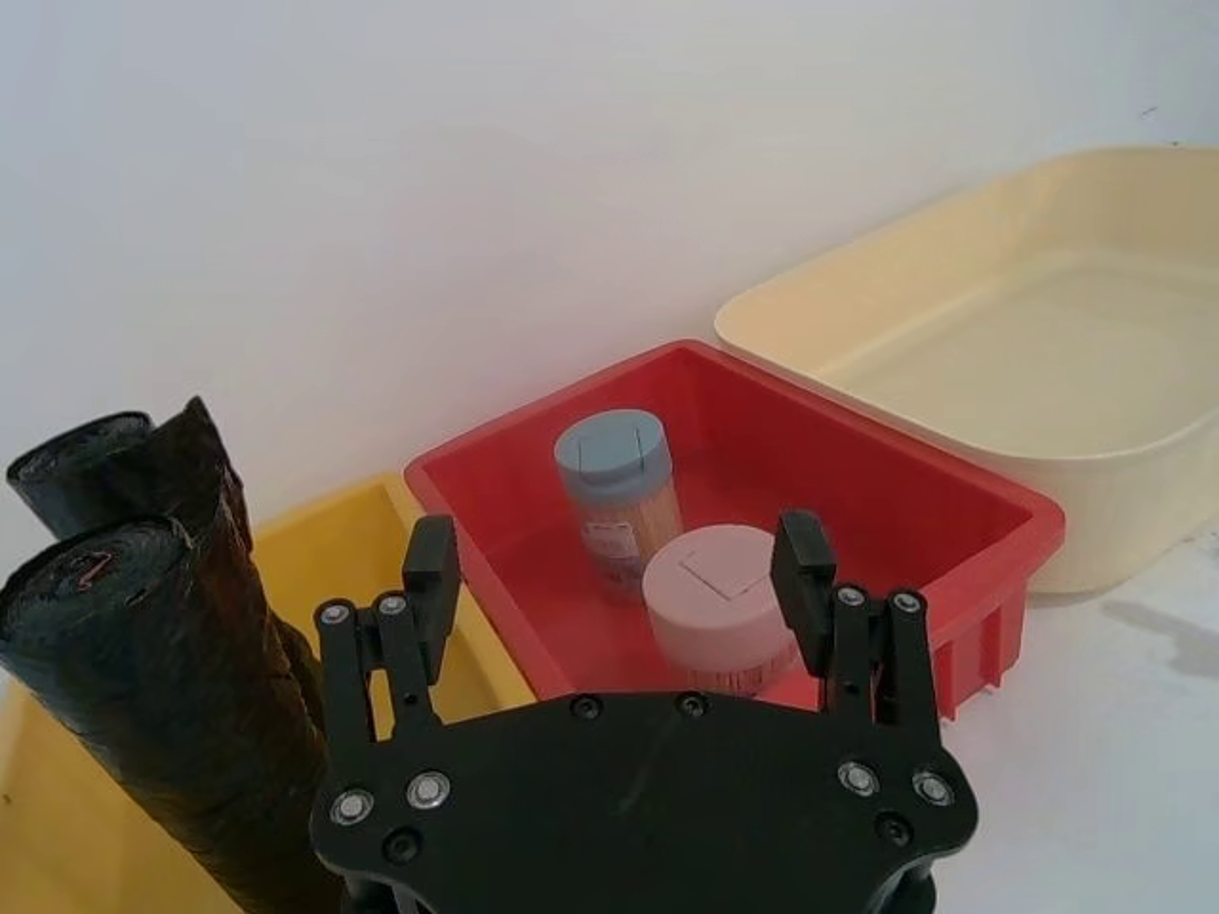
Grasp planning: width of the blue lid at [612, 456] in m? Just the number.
0.048
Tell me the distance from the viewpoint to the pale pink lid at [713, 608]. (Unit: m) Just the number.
0.231
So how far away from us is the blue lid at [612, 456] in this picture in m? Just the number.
0.322
